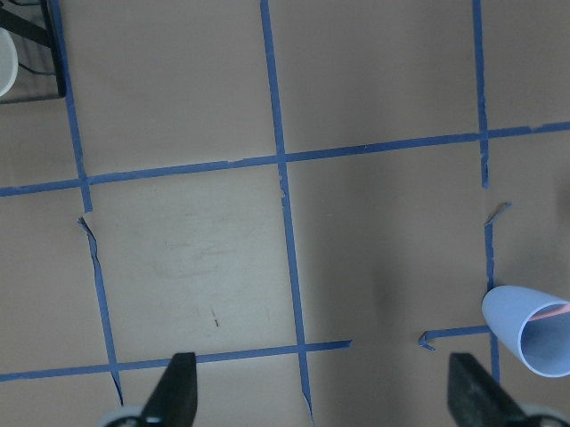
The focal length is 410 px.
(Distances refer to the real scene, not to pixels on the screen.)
What's the straight distance from the spot at (270, 53) over to the spot at (240, 268)?
=> 25.6 centimeters
Need depth of the spot at (240, 268) from the camera.
=> 50.7 centimeters
Depth reading at the spot at (387, 31)?
=> 47.3 centimeters
the depth at the spot at (270, 53)?
=> 47.7 centimeters
How far does the spot at (368, 46) lie from the point of view of this shot?
=> 47.5 centimeters
What is the depth value of the spot at (122, 319)?
=> 51.5 centimeters
